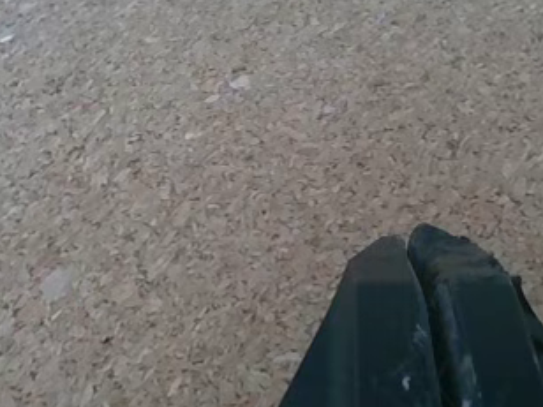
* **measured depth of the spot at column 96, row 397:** 3.9 inches
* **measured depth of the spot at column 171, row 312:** 4.2 inches
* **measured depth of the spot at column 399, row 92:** 5.3 inches
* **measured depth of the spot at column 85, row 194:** 5.0 inches
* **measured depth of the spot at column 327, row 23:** 6.0 inches
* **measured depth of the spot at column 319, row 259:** 4.3 inches
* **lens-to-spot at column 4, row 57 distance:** 6.2 inches
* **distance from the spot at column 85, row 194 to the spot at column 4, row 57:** 2.0 inches
